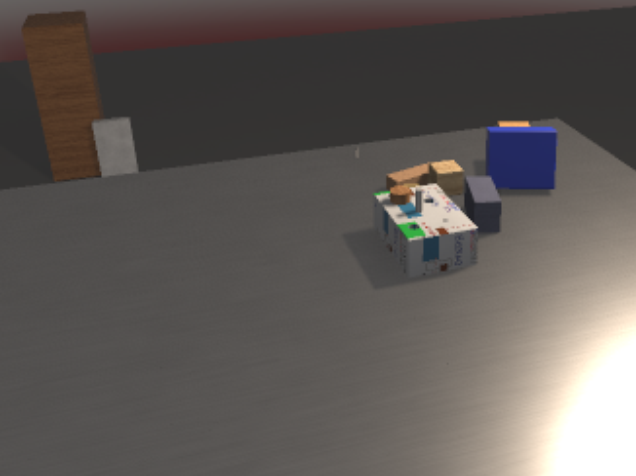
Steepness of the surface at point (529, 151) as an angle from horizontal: 77°
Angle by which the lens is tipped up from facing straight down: 61°
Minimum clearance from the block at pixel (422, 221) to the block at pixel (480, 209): 3 centimetres
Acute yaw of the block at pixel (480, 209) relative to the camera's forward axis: 3°
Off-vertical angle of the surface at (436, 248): 0°
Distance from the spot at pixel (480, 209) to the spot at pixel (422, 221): 9 centimetres
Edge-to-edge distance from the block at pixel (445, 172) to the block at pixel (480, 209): 3 centimetres
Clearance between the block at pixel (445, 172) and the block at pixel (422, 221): 5 centimetres
